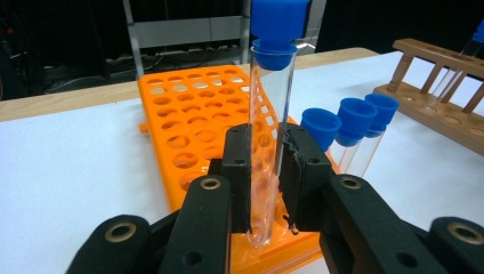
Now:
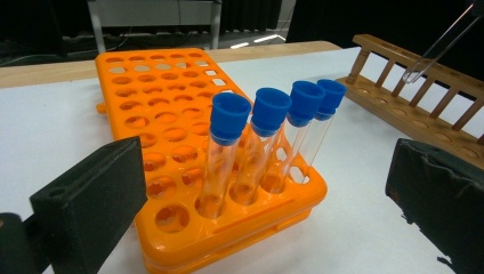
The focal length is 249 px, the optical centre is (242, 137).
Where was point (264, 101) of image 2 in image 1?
[311, 123]
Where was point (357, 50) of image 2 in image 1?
[398, 56]
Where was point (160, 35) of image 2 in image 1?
[192, 52]
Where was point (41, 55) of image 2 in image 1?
[88, 77]
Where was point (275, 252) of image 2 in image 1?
out of view
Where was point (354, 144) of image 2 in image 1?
[401, 157]
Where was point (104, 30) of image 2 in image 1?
[142, 51]
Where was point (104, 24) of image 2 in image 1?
[142, 46]
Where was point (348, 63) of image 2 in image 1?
[388, 69]
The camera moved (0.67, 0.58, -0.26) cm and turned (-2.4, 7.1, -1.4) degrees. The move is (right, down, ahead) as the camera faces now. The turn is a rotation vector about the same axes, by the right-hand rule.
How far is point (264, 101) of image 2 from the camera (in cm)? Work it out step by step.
In image 1: (311, 123)
Lens distortion: small
Without the rotation = (311, 123) rotated by (2.4, -7.1, 1.4) degrees = (279, 114)
Disparity in x = 279 − 264 = 15 px
Pixels from centre = 279 − 242 = 37 px
Depth = (focal length × move right − pixels from centre × move ahead) / disparity = (249 × 0.67 − 37 × (-0.26)) / 15 = (166.83 − (-9.62)) / 15 = 176.45 / 15 = 11.8 cm
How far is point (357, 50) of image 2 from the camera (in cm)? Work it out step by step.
In image 1: (398, 56)
Lens distortion: small
Without the rotation = (398, 56) rotated by (2.4, -7.1, 1.4) degrees = (362, 53)
Disparity in x = 362 − 357 = 5 px, too small to triangulate
Depth ≈ 57.9 cm
